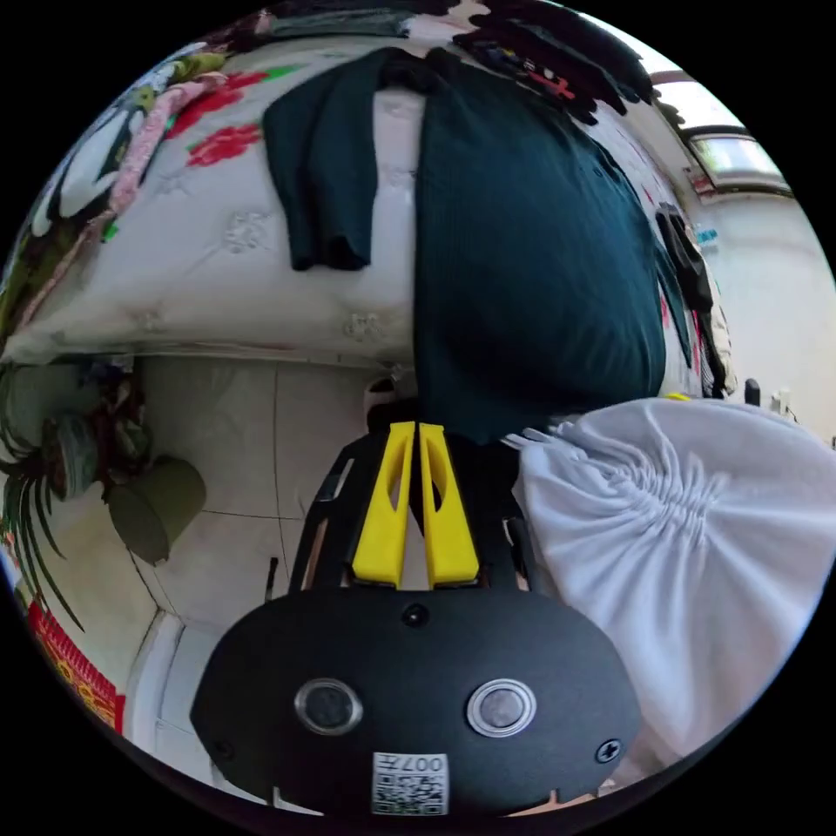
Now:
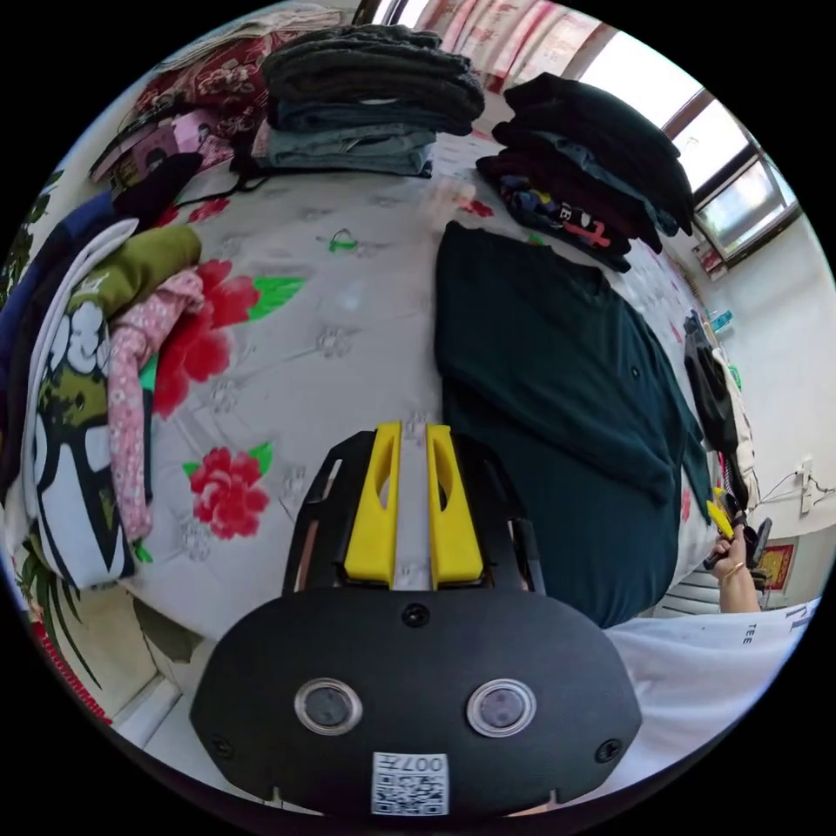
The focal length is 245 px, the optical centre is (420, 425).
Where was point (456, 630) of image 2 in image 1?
on the gripper
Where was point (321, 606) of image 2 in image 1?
on the gripper
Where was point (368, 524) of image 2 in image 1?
moved
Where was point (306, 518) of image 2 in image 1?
on the gripper
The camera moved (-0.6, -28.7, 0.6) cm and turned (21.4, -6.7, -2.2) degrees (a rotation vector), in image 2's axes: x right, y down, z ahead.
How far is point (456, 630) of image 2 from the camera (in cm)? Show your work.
Same point in image 1: it moves with the camera, so can't triangulate
Estimated depth ≈ 4.3 cm
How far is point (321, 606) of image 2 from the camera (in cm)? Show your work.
Same point in image 1: it moves with the camera, so can't triangulate
Estimated depth ≈ 4.6 cm
